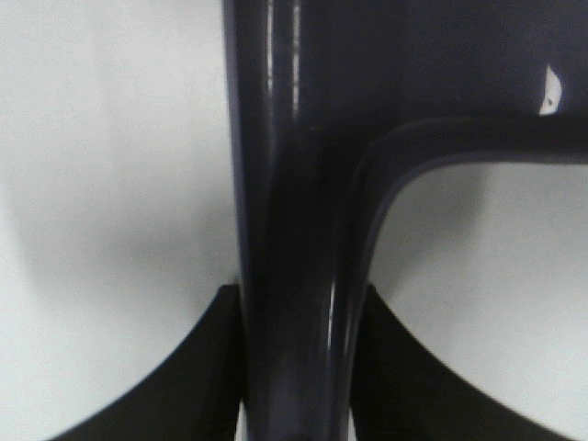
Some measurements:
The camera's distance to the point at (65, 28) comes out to 9.9 cm.
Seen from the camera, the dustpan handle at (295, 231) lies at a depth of 11.7 cm.
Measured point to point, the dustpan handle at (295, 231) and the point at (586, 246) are 7.9 cm apart.
